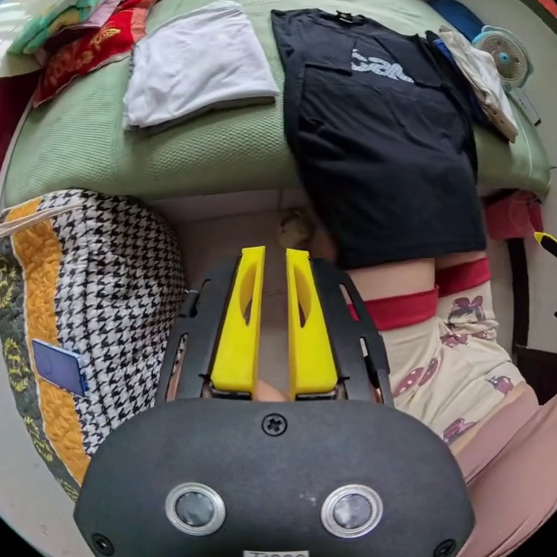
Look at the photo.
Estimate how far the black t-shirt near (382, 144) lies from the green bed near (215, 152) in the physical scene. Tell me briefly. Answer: Roughly 11.8 inches in a straight line.
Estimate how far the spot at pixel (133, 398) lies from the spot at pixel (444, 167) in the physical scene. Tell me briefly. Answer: Roughly 30.2 inches in a straight line.
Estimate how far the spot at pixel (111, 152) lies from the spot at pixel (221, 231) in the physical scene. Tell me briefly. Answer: Roughly 17.6 inches in a straight line.
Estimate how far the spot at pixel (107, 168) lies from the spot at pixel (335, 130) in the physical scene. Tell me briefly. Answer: Roughly 16.9 inches in a straight line.
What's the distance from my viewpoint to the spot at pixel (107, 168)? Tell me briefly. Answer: Approximately 11.3 inches.
